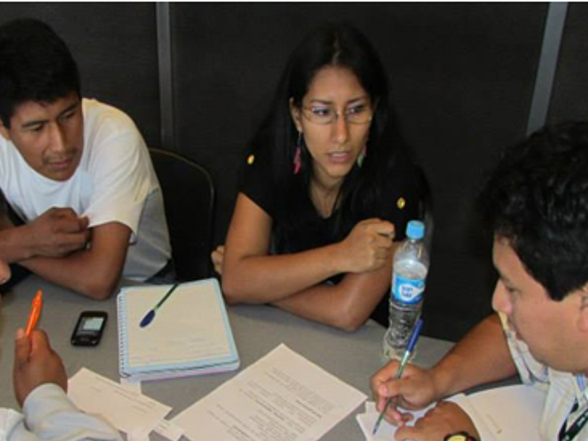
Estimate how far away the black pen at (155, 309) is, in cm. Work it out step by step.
Edges: (174, 283), (141, 328)
Real span parallel to the image plane ≈ 13.5 cm
Apparent span = √((174 − 141)² + (328 − 283)²) = 56 px
Focal length ≈ 670 px
Distance from the camera = focal length × real span ÷ apparent span = 670 × 13.5 ÷ 56 = 161.5 cm
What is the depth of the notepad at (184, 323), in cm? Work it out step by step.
Edges: (117, 332), (233, 333)
Real span parallel to the image plane ≈ 27.0 cm
Apparent span = √((233 − 117)² + (333 − 332)²) = 116 px
Distance from the camera = focal length × real span ÷ apparent span = 670 × 27.0 ÷ 116 = 155.9 cm
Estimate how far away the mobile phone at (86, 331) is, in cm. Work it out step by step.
Edges: (71, 344), (107, 313)
Real span parallel to the image plane ≈ 11.5 cm
Apparent span = √((107 − 71)² + (344 − 313)²) = 48 px
Distance from the camera = focal length × real span ÷ apparent span = 670 × 11.5 ÷ 48 = 160.5 cm
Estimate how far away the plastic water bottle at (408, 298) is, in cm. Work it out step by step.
Edges: (415, 220), (398, 359)
Real span parallel to the image plane ≈ 32.9 cm
Apparent span = √((415 − 398)² + (359 − 220)²) = 140 px
Distance from the camera = focal length × real span ÷ apparent span = 670 × 32.9 ÷ 140 = 157.4 cm
